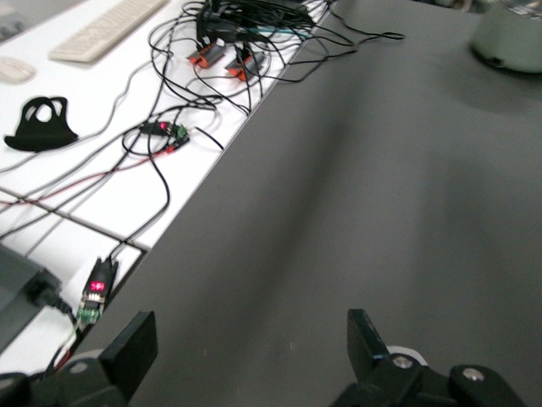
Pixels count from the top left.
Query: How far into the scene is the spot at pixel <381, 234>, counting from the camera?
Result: 21.3 in
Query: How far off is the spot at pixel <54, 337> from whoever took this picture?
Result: 16.7 in
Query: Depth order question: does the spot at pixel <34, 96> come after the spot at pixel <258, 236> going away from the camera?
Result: yep
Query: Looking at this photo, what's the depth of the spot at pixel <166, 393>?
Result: 15.4 in
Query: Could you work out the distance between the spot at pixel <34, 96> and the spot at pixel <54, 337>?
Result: 22.4 in
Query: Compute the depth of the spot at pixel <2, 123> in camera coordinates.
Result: 26.2 in
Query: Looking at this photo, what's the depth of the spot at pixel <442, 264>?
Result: 20.0 in
